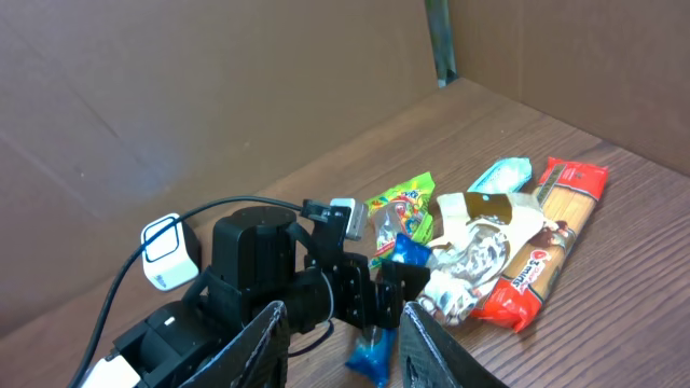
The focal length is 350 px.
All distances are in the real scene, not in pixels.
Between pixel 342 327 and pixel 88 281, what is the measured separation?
2.074 ft

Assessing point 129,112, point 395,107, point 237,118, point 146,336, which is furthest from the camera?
point 395,107

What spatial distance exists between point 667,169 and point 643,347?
28.4cm

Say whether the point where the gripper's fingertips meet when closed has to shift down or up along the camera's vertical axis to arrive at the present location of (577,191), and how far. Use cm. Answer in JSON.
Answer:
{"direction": "up", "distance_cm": 3.6}

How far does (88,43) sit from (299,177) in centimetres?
44.7

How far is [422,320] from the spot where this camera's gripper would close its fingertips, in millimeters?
24

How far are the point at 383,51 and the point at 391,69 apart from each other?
4.8cm

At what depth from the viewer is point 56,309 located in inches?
30.37

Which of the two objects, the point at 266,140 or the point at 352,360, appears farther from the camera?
the point at 266,140

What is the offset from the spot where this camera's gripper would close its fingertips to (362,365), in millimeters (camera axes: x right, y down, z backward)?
(26, 182, -340)

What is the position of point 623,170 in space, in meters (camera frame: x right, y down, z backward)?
(0.432, -0.033, -0.531)

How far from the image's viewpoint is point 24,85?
55.7 cm

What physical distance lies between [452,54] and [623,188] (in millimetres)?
489

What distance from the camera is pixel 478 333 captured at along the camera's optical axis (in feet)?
1.45

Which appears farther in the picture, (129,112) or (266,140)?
(266,140)

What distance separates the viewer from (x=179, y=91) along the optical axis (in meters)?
0.65

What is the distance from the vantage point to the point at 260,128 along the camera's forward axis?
744 millimetres

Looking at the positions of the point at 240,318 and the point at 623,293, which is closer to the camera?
the point at 240,318

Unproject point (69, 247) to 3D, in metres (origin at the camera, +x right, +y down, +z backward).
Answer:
(-0.571, 0.115, -0.725)

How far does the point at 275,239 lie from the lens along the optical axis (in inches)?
11.07

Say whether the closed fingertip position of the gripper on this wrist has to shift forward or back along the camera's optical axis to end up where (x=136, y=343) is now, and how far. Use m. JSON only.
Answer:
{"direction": "forward", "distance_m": 0.166}

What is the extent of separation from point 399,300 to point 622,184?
0.41 metres

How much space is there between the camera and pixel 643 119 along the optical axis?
503 millimetres

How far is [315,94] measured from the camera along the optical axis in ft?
2.45

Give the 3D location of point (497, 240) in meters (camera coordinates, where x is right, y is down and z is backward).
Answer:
(0.211, 0.066, -0.472)

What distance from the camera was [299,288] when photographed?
0.31m

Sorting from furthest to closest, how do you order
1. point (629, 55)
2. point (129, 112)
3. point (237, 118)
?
point (237, 118)
point (129, 112)
point (629, 55)
